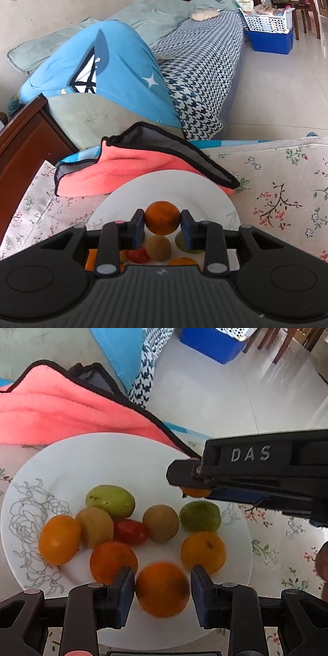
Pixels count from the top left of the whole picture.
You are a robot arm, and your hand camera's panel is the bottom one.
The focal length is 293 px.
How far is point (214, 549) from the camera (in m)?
0.210
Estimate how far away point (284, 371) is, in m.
2.068
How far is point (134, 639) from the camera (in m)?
0.167
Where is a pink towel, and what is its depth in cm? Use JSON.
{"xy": [39, 416], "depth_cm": 25.5}
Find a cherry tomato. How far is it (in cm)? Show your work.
Position in the image: (130, 531)
Endpoints: (114, 528), (148, 537)
Span in the image = sqrt((148 - 114)^2 + (537 - 528)^2) = 35 px
Real span: about 2.7 cm
Distance from the camera = focal length * real span / span in the image = 293 * 2.7 / 35 = 22.6 cm
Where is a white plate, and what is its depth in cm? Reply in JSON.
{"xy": [70, 463], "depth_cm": 24.8}
